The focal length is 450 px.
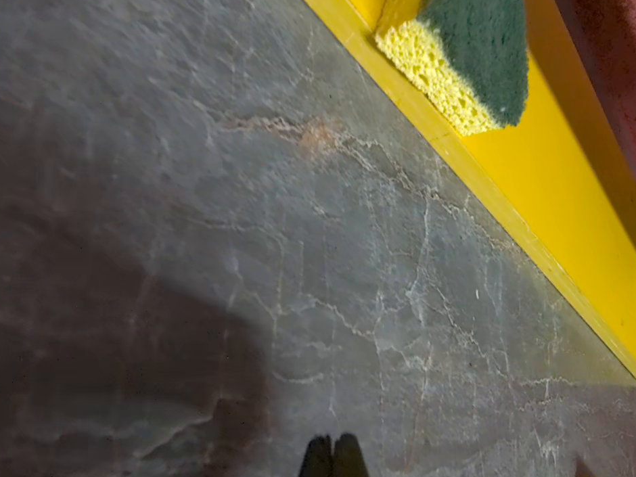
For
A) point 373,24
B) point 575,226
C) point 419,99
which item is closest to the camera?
point 373,24

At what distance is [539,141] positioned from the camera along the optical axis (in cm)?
25.6

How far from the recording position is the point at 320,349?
0.128 meters

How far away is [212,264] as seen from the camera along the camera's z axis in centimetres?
10.5

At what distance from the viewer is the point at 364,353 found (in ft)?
0.464

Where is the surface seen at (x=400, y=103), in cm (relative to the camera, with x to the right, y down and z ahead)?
(3.1, -4.8, 16.9)

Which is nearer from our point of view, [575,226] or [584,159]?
[575,226]

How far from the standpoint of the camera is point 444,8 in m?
0.132

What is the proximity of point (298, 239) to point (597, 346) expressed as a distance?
0.310m

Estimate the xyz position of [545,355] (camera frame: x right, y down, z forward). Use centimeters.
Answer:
(12.7, 6.0, 25.6)

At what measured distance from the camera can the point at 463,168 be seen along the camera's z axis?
0.644ft

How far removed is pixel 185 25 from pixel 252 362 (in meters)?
0.076

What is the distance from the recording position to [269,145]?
12.1 cm

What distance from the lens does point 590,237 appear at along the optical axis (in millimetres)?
314

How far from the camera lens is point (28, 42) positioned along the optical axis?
8.2 centimetres

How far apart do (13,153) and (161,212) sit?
0.028m

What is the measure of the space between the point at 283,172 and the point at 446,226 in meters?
0.091

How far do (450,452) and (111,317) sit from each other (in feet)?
0.438

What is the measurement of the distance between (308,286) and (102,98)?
0.217 feet

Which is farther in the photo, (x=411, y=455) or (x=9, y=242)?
(x=411, y=455)

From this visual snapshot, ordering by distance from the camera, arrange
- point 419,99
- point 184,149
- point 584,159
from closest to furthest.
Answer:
point 184,149, point 419,99, point 584,159

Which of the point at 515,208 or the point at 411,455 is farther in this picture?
the point at 515,208

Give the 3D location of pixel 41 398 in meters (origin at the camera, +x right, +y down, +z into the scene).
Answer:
(-0.046, 0.024, 0.079)
